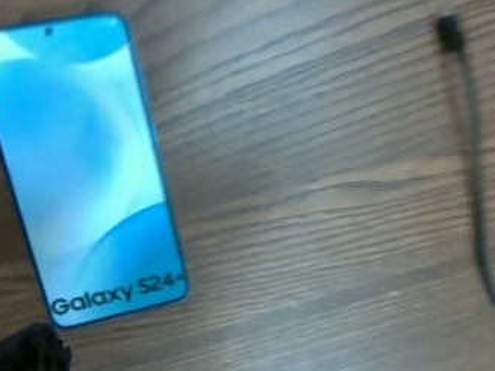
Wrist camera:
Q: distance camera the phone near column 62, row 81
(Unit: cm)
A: around 24.4 cm
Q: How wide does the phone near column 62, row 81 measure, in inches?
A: around 3.0 in
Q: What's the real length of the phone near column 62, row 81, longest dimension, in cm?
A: around 15.6 cm
